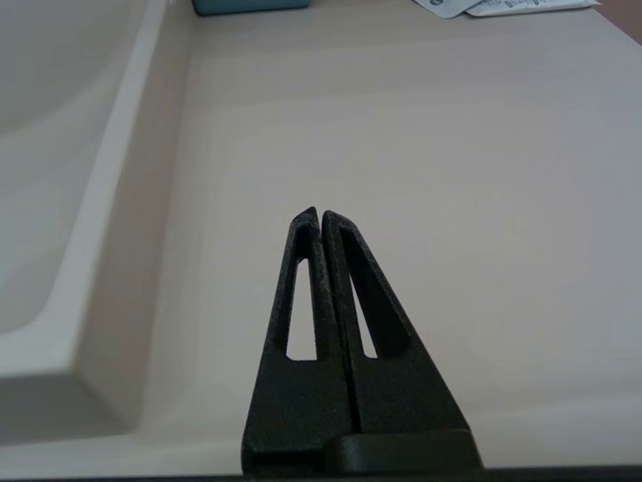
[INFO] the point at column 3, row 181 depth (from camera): 33.8 cm.
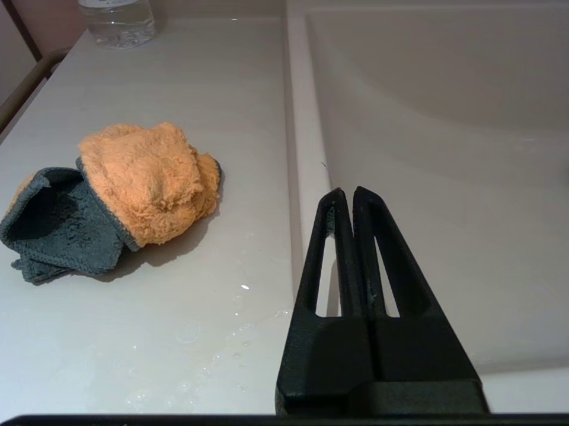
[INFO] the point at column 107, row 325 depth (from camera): 20.6 cm.
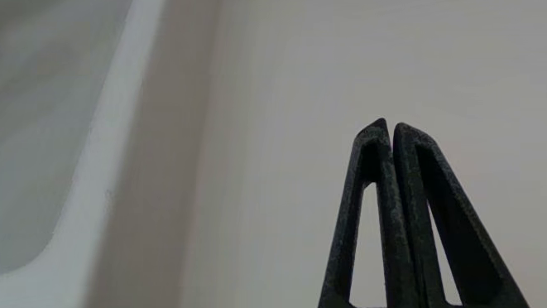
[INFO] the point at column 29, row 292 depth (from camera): 15.9 cm.
